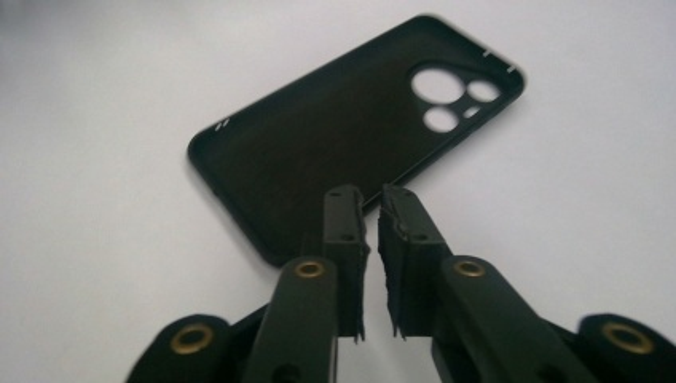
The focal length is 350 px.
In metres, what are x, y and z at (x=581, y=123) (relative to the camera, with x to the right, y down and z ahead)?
(0.132, -0.036, 0.186)

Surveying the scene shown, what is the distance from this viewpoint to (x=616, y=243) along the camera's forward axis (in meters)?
0.151

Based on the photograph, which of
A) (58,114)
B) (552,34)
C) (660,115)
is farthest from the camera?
(552,34)

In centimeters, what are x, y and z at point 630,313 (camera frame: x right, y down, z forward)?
(11.6, 4.8, 13.6)

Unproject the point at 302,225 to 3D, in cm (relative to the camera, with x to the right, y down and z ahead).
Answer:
(-1.5, 1.4, 14.5)

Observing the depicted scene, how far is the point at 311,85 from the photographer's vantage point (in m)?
0.185

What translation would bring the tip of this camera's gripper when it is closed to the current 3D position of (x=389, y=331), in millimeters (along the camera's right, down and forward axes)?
(11, 45, 15)

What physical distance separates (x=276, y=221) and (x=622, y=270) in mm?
147

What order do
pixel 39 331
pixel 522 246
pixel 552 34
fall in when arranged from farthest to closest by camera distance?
pixel 552 34
pixel 522 246
pixel 39 331

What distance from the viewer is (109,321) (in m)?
0.124

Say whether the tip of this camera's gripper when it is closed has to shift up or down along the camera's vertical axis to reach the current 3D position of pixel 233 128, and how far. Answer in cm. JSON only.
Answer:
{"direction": "up", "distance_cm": 3.7}

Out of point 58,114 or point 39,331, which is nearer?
point 39,331

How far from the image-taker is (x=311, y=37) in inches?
8.20

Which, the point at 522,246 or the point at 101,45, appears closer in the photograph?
the point at 522,246

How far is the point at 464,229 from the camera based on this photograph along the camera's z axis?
0.493ft

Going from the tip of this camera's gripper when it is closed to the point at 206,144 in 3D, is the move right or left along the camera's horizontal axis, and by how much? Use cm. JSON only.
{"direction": "left", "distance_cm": 7.0}

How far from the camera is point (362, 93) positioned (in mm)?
185

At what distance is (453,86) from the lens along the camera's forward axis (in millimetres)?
194

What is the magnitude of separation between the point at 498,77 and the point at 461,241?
0.352ft

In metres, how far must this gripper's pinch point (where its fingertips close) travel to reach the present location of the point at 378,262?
0.032

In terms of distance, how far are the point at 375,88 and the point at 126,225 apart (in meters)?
0.136

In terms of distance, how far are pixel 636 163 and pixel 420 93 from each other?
0.375ft

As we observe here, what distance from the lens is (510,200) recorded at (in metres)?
0.159

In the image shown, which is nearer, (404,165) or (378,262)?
(378,262)

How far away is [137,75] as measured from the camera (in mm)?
185

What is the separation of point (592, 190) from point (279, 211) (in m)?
0.147

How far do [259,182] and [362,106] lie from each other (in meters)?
0.068
